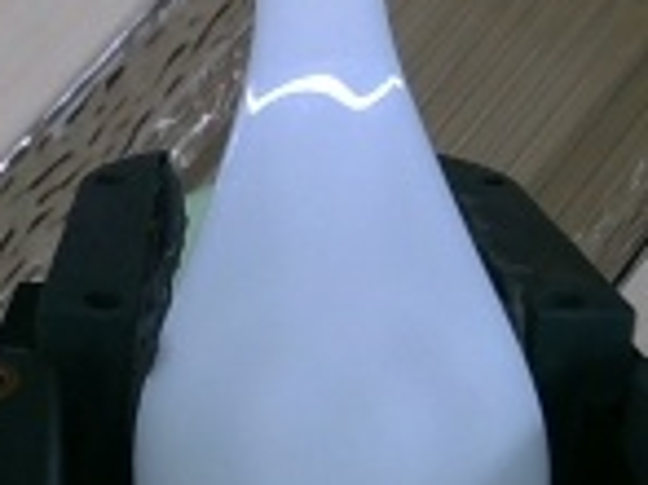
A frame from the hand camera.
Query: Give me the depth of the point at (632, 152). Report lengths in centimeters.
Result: The estimated depth of the point at (632, 152) from the camera is 35.6 cm.
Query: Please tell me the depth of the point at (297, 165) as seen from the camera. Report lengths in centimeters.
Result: In camera coordinates, the point at (297, 165) has a depth of 9.8 cm.
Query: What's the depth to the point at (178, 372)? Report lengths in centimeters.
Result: From where the picture was taken, the point at (178, 372) is about 8.2 cm away.
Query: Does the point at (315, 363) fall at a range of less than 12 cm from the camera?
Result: yes
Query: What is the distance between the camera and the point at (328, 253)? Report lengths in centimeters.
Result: Relative to the camera, the point at (328, 253) sits at a depth of 8.9 cm.
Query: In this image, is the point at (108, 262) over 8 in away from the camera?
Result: no
